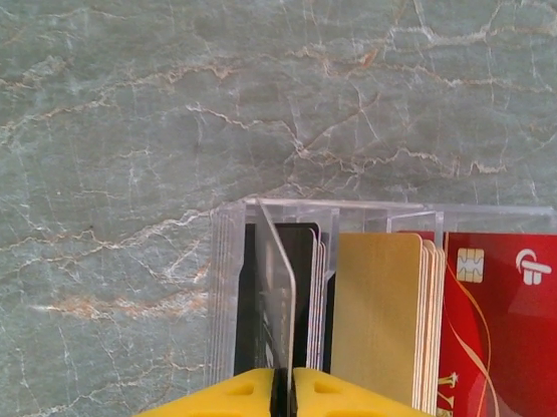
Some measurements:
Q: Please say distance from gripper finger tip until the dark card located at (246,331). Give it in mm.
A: ~53 millimeters.
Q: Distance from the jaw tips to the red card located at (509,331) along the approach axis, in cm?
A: ~3.0 centimeters.
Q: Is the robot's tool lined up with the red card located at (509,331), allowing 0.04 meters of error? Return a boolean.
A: False
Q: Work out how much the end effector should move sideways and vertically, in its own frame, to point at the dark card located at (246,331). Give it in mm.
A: Left by 14 millimeters; down by 21 millimeters.
